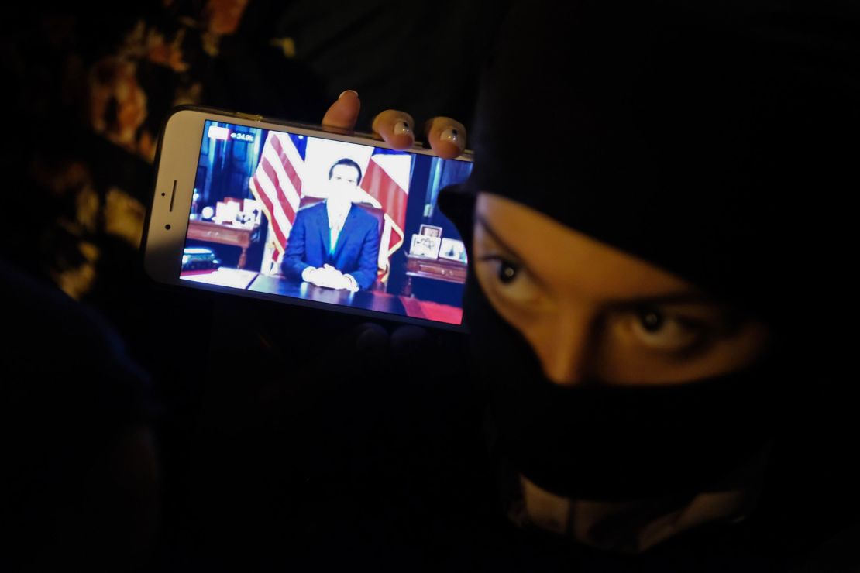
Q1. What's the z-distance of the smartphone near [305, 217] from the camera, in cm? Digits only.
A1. 27.5

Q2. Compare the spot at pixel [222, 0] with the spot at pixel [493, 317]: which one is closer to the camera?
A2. spot at pixel [493, 317]

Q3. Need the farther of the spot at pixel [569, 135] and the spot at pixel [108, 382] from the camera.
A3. spot at pixel [108, 382]

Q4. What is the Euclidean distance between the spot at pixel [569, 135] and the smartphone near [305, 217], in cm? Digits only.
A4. 12.1

